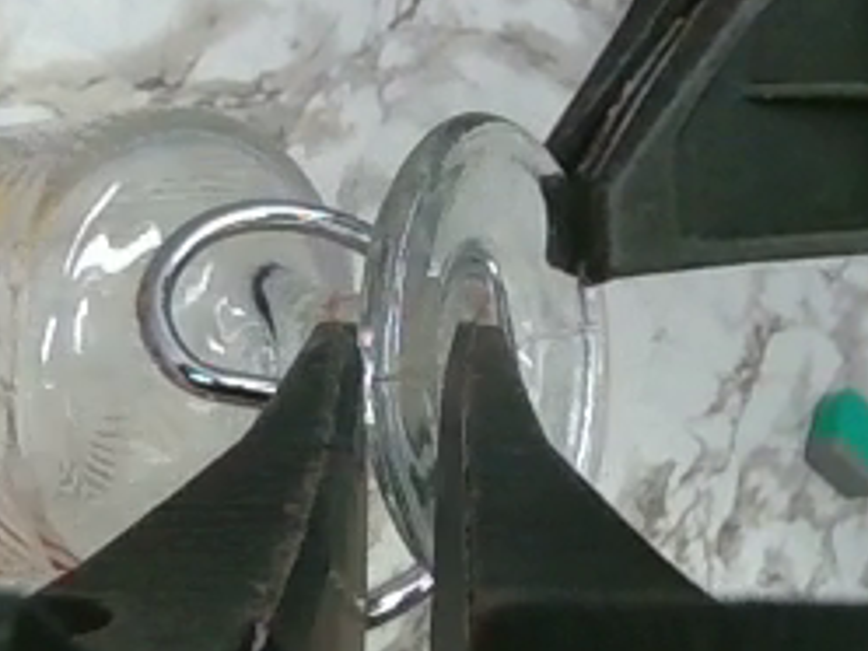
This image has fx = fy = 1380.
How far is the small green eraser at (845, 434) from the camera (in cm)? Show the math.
Actual size ≈ 5.9 cm
Opposite edges: (845, 390), (845, 495)
Size in pixels = 495 - 390 = 105 px
Distance from the camera = focal length × actual size / size in pixels = 1380 × 5.9 / 105 = 77.5 cm
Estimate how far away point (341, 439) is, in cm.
11.1
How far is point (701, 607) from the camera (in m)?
0.03
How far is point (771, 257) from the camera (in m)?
0.20
